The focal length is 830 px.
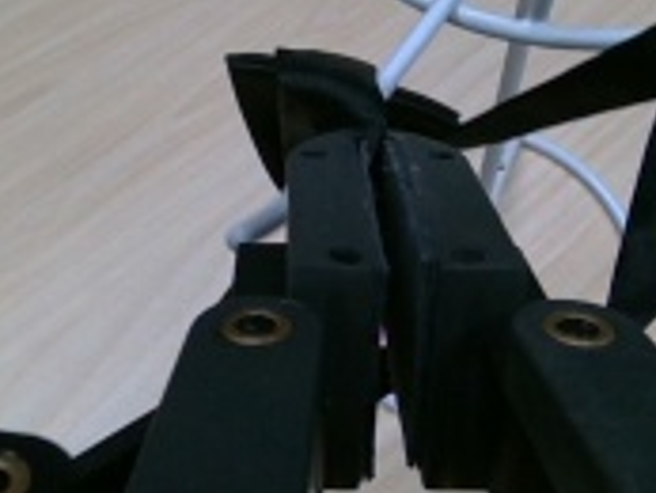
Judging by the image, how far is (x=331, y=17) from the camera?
402 millimetres

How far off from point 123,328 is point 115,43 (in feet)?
0.490

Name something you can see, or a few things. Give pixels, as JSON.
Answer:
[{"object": "looped strap", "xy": [346, 100]}]

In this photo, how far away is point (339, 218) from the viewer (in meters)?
0.096

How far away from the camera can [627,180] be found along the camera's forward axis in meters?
0.355

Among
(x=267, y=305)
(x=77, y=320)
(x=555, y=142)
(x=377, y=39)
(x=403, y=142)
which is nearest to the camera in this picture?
(x=267, y=305)

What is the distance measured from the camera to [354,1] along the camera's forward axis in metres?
0.406

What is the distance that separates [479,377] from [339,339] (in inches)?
0.59

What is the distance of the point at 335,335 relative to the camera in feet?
0.285

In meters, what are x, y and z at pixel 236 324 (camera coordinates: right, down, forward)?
(-0.008, 0.007, 0.077)

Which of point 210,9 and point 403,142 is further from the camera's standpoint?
point 210,9

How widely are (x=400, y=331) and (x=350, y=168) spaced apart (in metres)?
0.027

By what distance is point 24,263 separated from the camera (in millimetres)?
343

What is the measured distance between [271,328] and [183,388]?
12 millimetres

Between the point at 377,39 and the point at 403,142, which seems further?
the point at 377,39

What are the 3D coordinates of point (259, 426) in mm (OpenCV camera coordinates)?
(-5, 14, 64)

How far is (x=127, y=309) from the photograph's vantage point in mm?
334

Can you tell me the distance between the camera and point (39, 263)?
343 mm
